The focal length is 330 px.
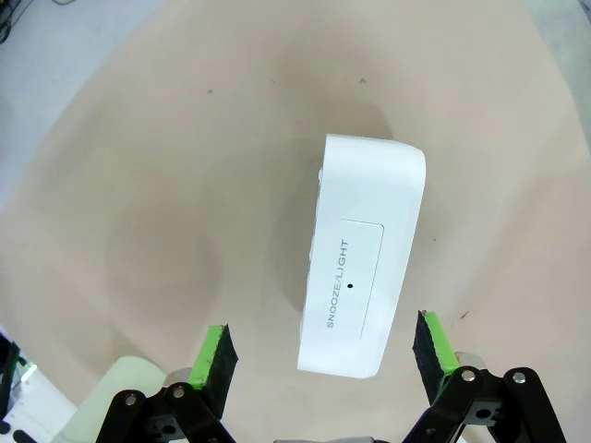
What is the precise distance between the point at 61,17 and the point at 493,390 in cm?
34.3

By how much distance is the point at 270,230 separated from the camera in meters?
0.23

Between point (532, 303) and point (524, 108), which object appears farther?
point (532, 303)

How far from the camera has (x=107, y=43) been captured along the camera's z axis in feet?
0.59

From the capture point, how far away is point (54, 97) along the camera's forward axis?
0.19 meters

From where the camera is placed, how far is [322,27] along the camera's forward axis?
7.03 inches

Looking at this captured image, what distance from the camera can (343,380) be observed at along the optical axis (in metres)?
0.27

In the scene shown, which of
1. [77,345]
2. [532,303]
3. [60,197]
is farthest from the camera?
[77,345]

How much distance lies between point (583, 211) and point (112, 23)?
39.7 centimetres

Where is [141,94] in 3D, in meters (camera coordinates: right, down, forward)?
(-0.108, -0.097, 0.194)

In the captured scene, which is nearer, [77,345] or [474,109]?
[474,109]

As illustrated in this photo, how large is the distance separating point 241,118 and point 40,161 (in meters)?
0.18

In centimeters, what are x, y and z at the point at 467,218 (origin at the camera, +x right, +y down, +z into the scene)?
(11.8, -1.4, 21.8)

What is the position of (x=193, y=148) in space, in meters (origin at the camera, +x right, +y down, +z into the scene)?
(-0.071, -0.059, 0.207)

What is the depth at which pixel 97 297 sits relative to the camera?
24.9cm

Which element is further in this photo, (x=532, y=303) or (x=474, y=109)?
(x=532, y=303)

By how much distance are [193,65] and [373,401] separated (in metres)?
0.31

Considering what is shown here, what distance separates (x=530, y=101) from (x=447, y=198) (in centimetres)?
9.9

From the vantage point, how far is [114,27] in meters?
0.18

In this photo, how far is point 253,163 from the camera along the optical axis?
210mm

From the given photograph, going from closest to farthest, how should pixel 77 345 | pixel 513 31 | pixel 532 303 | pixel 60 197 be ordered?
pixel 513 31
pixel 60 197
pixel 532 303
pixel 77 345

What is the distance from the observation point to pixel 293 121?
200 millimetres

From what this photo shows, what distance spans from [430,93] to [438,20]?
5.2cm
